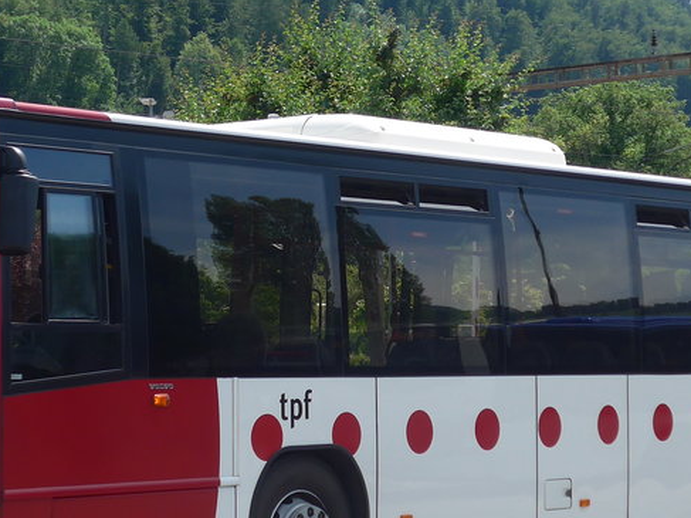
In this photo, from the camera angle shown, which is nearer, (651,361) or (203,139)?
(203,139)

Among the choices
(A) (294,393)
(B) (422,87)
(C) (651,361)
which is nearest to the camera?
(A) (294,393)

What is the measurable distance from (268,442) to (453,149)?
316 cm

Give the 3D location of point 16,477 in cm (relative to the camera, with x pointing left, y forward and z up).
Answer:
(180, 993, -119)

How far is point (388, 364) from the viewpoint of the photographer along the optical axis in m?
12.4

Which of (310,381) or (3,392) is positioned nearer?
(3,392)

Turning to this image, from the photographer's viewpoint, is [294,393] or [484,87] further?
[484,87]

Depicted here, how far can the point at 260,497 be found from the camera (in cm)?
1146

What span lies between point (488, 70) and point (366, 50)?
2160mm

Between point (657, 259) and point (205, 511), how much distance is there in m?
5.36

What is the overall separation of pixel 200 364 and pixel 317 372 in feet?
3.45

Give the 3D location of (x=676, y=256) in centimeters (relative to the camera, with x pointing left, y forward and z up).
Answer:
(-275, 1505, 2)

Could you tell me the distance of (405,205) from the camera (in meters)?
12.8

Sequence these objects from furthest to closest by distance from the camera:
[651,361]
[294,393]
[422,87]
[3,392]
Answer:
1. [422,87]
2. [651,361]
3. [294,393]
4. [3,392]

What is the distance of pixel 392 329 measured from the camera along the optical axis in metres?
12.4

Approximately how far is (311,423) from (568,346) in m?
2.87

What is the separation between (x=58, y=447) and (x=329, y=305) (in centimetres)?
254

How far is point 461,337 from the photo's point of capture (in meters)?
13.0

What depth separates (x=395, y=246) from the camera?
41.3 feet

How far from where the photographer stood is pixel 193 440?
11.0m

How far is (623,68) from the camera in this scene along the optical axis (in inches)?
2062

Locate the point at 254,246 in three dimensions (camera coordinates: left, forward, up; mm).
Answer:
(581, 11598, 82)

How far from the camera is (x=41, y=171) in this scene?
10385 millimetres
